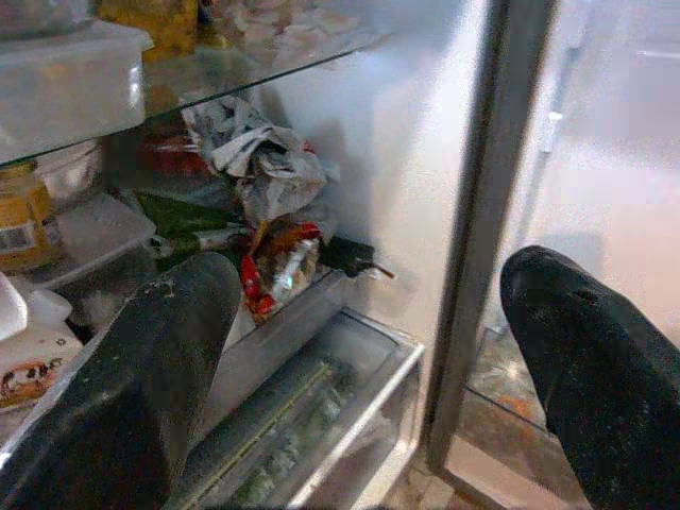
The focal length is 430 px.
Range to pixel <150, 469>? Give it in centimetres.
6 centimeters
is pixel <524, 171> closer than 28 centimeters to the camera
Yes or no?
no
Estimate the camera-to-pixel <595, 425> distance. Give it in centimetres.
7 centimeters
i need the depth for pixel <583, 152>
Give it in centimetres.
36 centimeters
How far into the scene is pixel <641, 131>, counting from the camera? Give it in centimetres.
33 centimeters
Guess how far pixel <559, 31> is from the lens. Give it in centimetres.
31 centimeters
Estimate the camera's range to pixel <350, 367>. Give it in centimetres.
61 centimeters
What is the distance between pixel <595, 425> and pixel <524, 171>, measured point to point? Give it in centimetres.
36 centimeters
